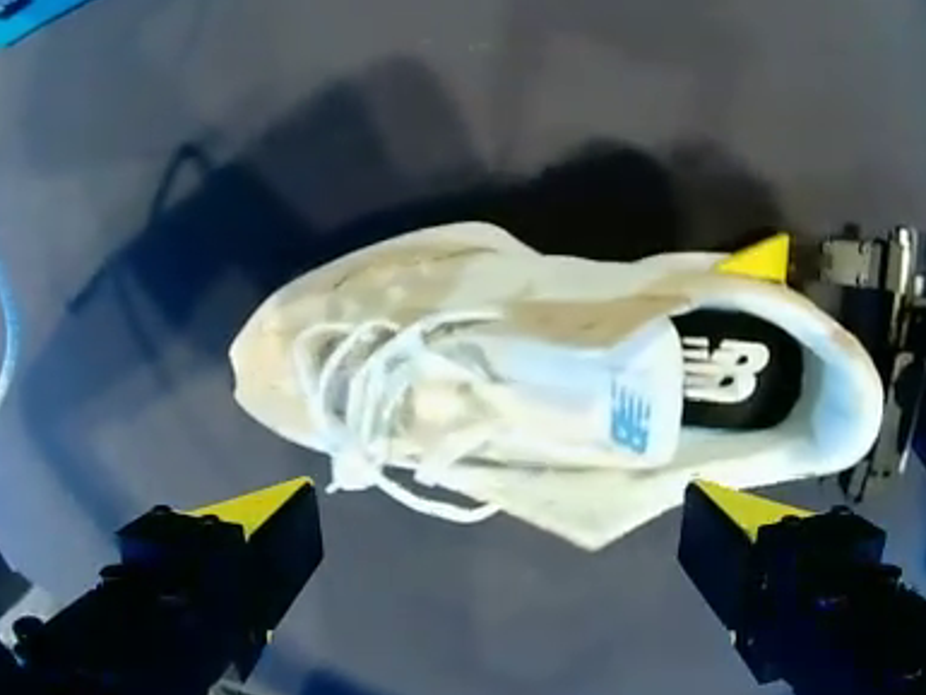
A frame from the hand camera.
If a laser pointer's dot moved from the shoe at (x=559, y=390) to the black insole on a screen displaying this picture, would it travel right or left?
right
Turning the photo upside down by spinning it 180 degrees, on which side would the black insole appear, left or right?
left
